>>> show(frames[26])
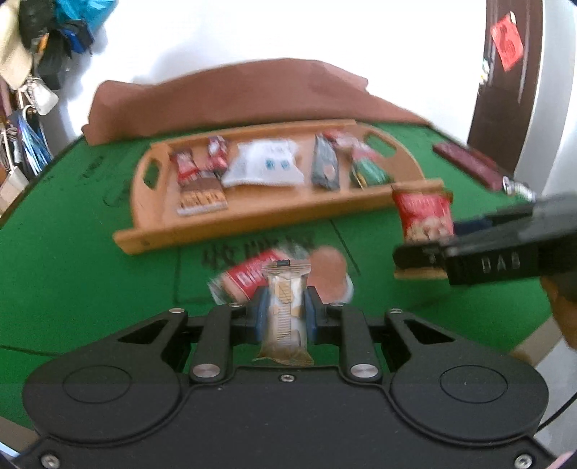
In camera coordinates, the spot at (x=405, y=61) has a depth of 98 centimetres.
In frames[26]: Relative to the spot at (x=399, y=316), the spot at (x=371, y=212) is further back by 21 centimetres.
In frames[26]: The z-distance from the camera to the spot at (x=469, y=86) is 109 centimetres.
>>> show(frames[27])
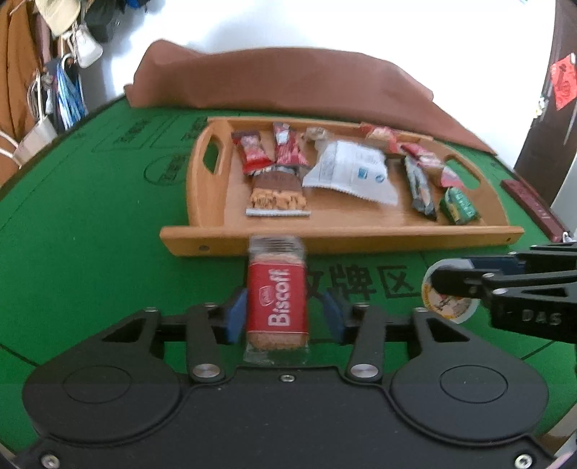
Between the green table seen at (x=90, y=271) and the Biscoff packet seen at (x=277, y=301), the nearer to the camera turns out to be the Biscoff packet.
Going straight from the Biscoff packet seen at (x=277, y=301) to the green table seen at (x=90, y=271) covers 16 centimetres.
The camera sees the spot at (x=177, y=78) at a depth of 45 centimetres.
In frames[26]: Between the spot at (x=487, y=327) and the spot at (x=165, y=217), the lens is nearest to the spot at (x=487, y=327).
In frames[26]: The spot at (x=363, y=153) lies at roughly 36 centimetres from the camera.
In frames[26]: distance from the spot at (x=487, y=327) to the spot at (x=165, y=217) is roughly 34 centimetres
